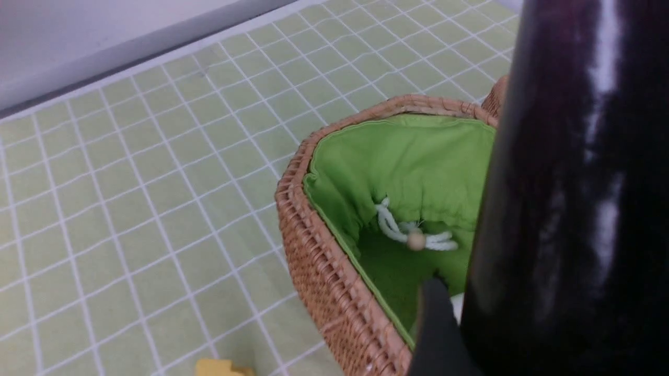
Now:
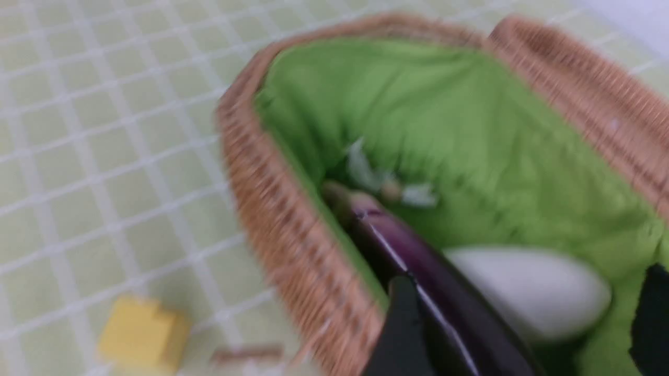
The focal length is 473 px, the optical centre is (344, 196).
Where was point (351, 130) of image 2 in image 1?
[379, 191]
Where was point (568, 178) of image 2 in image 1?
hidden
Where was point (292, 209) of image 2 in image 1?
[338, 270]
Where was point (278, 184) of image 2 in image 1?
[326, 250]
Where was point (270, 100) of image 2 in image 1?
[315, 179]
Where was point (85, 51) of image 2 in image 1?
[156, 143]
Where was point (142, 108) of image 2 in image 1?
[207, 187]
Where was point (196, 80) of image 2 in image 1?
[248, 157]
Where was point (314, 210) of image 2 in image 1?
[354, 270]
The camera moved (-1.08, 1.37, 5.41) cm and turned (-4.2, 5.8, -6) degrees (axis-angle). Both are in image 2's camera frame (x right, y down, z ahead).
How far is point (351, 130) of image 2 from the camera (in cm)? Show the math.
Same point in image 1: (379, 191)
Lens distortion: small
Without the rotation = (379, 191) rotated by (4.2, -5.8, 6) degrees = (333, 158)
Shift in y = 158 - 130 = 28 px
Pixels from centre = 158 - 196 = -38 px
Depth = (focal length * move down - pixels from centre * move ahead) / shift = (473 * 1.37 - (-38) * 5.41) / 28 = (648.01 - (-205.58)) / 28 = 853.59 / 28 = 30.5 cm
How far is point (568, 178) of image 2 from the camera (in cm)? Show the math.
Same point in image 1: hidden, so can't triangulate
Depth by eye ≈ 24.8 cm
